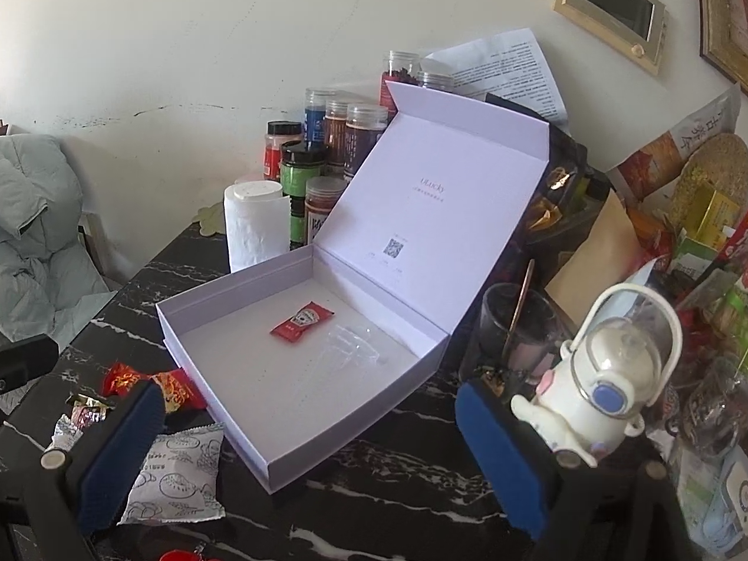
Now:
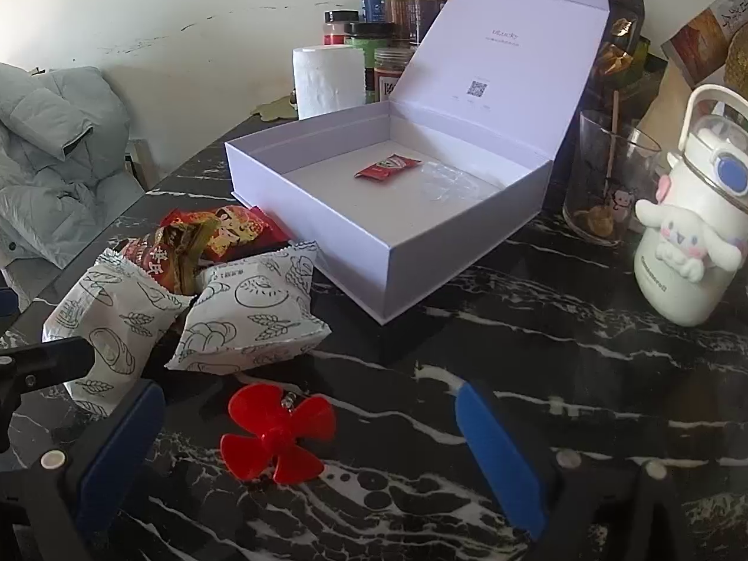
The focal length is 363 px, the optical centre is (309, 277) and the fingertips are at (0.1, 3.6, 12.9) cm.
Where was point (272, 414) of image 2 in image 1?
out of view
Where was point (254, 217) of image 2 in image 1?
[178, 386]
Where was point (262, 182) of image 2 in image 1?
[183, 358]
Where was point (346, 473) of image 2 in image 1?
out of view
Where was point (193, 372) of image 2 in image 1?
[136, 524]
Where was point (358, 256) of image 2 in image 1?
[249, 453]
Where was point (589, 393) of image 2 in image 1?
[431, 552]
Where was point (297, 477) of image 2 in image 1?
out of view
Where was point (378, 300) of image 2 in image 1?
[265, 480]
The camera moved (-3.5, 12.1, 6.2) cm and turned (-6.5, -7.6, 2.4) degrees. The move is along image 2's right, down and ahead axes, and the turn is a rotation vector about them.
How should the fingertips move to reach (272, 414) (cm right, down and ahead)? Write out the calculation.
In image 1: out of view, so can't triangulate
Depth by eye ~ 14.9 cm
Right of the camera ~ -1.6 cm
Down from the camera ~ 5.9 cm
From the fingertips = (right, down, depth) - fingertips = (-1.6, 5.9, 14.9) - (0.1, 3.6, 12.9) = (-1.7, 2.3, 2.0) cm
Is that point where the fingertips would close? no
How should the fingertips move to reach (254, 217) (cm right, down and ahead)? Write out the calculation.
In image 1: (178, 386)
Lens distortion: too large to triangulate
Depth by eye ~ 28.7 cm
Right of the camera ~ -4.4 cm
Down from the camera ~ -4.9 cm
From the fingertips = (right, down, depth) - fingertips = (-4.4, -4.9, 28.7) - (0.1, 3.6, 12.9) = (-4.5, -8.5, 15.8) cm
Is that point where the fingertips would close? no
